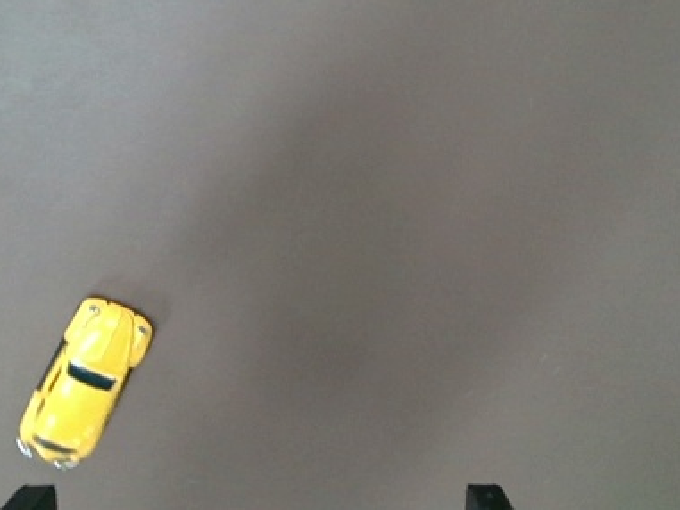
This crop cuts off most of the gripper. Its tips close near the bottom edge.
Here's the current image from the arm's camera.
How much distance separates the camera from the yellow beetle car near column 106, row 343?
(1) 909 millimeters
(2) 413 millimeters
(2) 413 millimeters

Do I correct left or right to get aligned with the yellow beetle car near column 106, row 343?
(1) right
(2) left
(2) left

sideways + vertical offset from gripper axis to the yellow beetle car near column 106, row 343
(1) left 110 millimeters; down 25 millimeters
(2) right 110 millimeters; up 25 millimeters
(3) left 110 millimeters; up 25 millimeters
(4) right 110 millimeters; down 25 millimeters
(1) left 110 millimeters; down 25 millimeters

